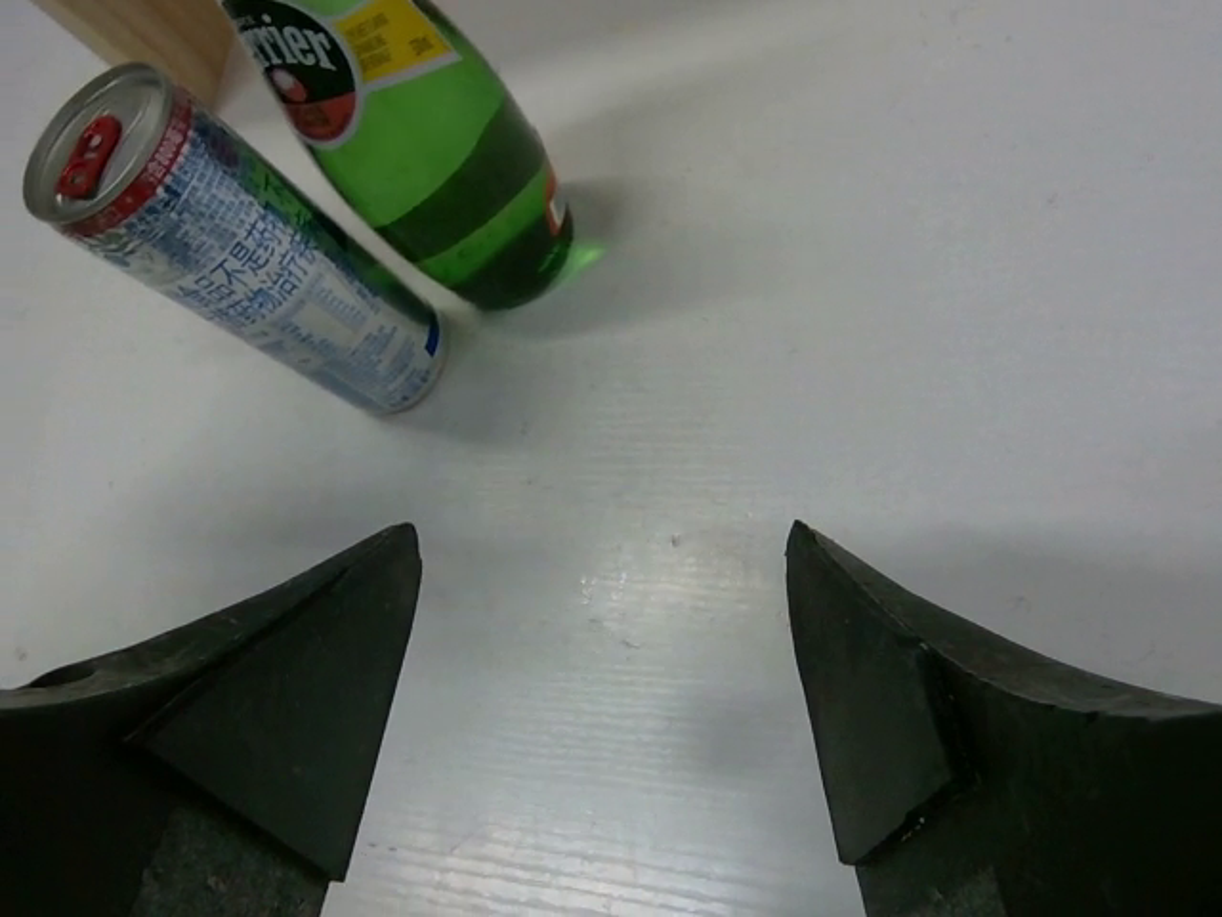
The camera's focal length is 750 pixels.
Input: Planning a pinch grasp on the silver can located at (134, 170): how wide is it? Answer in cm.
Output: Approximately 5.0 centimetres.
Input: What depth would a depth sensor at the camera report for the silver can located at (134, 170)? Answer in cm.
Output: Approximately 19.0 centimetres.
